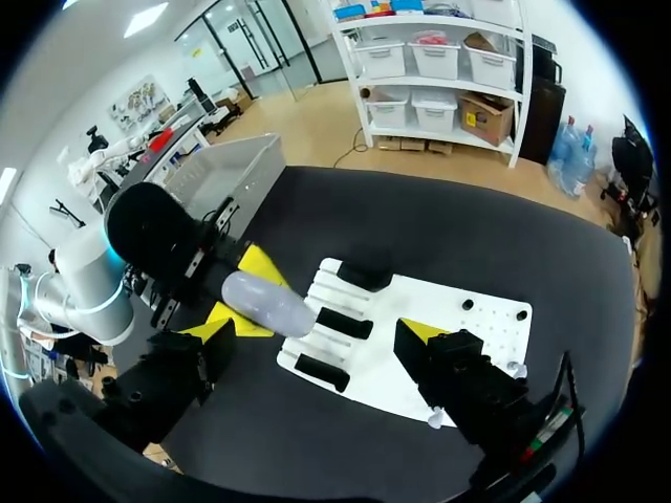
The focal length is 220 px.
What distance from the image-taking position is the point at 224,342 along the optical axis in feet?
0.296

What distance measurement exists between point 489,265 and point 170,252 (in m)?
0.355

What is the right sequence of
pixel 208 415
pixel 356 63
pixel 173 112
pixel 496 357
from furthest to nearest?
pixel 173 112 > pixel 356 63 > pixel 208 415 > pixel 496 357

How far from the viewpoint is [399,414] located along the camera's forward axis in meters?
0.174

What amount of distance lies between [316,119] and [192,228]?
2.374m

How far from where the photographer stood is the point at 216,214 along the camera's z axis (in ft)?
0.589

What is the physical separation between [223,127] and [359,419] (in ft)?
12.921

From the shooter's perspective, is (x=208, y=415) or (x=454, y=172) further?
(x=454, y=172)

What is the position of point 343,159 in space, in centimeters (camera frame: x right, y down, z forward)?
(15.9, -65.6, 162.7)

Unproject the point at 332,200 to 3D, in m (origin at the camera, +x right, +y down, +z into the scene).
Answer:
(0.017, -0.074, 0.368)

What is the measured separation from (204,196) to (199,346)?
56.7 centimetres

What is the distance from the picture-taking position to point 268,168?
0.418 m

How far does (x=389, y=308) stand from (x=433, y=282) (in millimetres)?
65

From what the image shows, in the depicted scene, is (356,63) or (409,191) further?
(356,63)

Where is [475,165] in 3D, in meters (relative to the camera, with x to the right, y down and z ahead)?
(1.065, -0.555, 1.207)

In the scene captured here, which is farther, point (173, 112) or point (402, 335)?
point (173, 112)

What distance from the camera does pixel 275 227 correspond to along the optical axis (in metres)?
0.377

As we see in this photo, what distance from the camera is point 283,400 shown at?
0.725ft

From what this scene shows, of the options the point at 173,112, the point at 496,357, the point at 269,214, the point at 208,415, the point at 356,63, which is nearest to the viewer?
the point at 496,357

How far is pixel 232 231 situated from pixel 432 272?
0.323 metres

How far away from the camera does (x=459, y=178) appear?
119.8 cm

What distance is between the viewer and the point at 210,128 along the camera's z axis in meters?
2.995

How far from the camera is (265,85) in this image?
3.196 m
